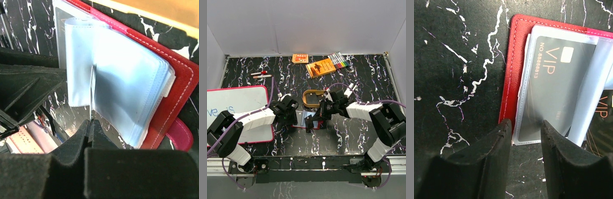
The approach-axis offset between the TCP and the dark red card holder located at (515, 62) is 0.023 m.
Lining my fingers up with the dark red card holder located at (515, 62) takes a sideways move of 0.007 m left.
